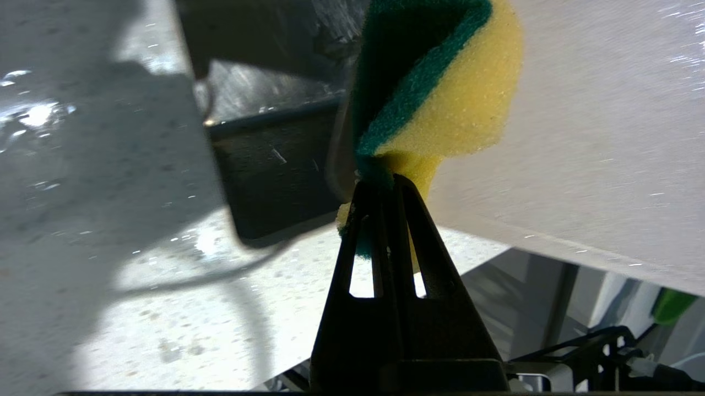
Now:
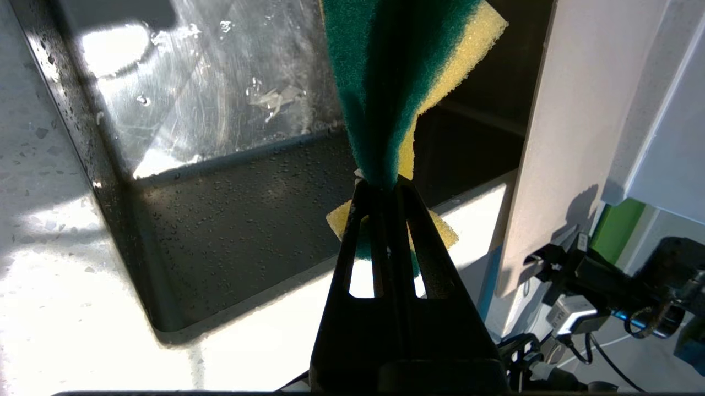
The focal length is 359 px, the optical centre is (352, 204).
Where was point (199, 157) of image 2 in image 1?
[266, 108]
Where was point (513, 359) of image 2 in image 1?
[605, 353]
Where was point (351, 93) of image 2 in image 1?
moved
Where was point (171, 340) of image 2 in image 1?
[249, 243]
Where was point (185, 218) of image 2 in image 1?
[255, 155]
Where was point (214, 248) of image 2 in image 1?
[286, 176]
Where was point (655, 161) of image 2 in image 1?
out of view
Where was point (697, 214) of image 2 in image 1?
out of view
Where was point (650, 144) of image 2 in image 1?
out of view
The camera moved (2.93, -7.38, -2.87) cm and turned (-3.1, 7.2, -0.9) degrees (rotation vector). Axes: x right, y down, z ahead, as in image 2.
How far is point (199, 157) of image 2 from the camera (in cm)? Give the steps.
Same point in image 1: (266, 108)
Lens distortion: small
Corrected for the turn = (266, 108) rotated by (3.1, -7.2, 0.9) degrees = (216, 81)
Shift in y = 81 − 157 = -76 px
Pixels from centre = 81 − 204 = -123 px
Depth = (focal length × move down − pixels from centre × move ahead) / shift = (359 × (-7.38) − (-123) × (-2.87)) / (-76) = (-2649.42 − 353.01) / (-76) = -3002.43 / (-76) = 39.5 cm
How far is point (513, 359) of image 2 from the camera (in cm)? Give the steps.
Same point in image 1: (605, 353)
Lens distortion: small
Corrected for the turn = (605, 353) rotated by (3.1, -7.2, 0.9) degrees = (537, 324)
Shift in y = 324 − 359 = -35 px
Pixels from centre = 324 − 204 = 120 px
Depth = (focal length × move down − pixels from centre × move ahead) / shift = (359 × (-7.38) − 120 × (-2.87)) / (-35) = (-2649.42 − (-344.4)) / (-35) = -2305.02 / (-35) = 65.9 cm
